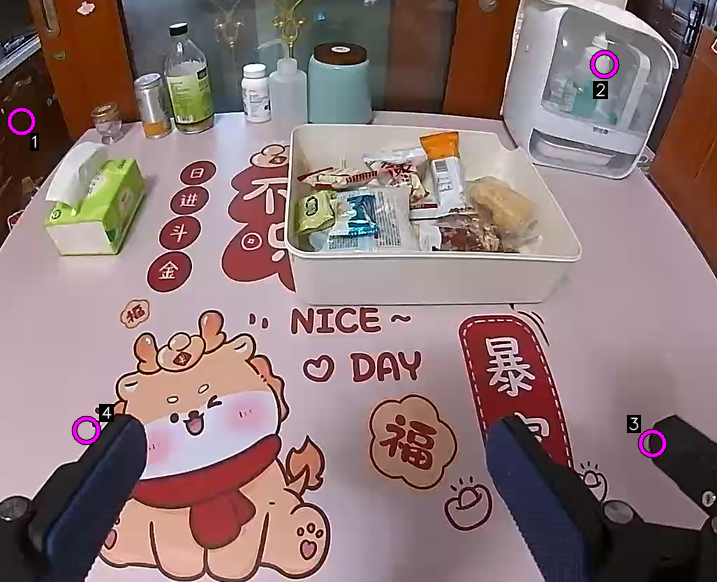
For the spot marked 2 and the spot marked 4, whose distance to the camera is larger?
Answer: the spot marked 2
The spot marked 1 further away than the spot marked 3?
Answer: yes
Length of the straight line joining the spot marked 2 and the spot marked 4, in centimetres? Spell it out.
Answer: eighty-seven centimetres
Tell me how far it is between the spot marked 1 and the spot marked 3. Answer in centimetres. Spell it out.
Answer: one hundred ninety-five centimetres
